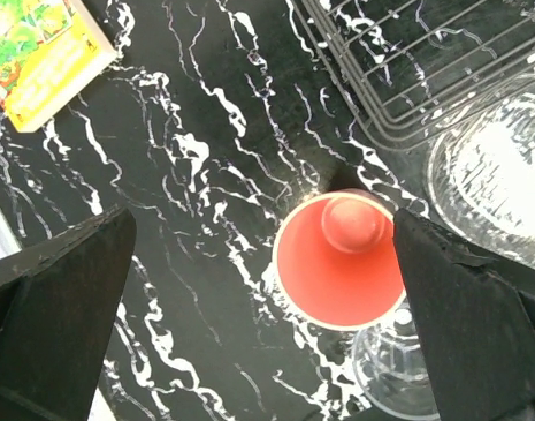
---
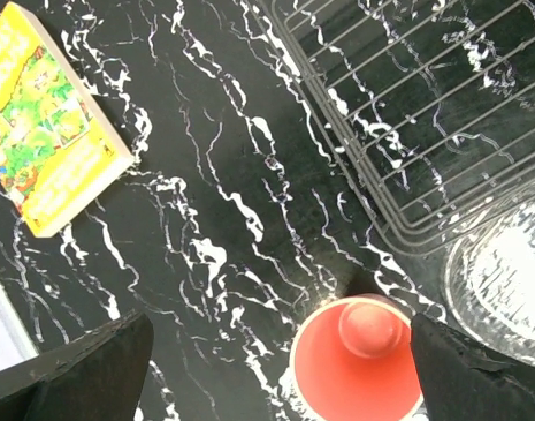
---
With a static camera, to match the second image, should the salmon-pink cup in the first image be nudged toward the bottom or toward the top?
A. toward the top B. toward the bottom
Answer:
B
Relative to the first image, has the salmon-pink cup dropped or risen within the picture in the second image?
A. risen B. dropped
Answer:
B
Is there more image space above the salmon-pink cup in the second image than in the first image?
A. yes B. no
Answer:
A
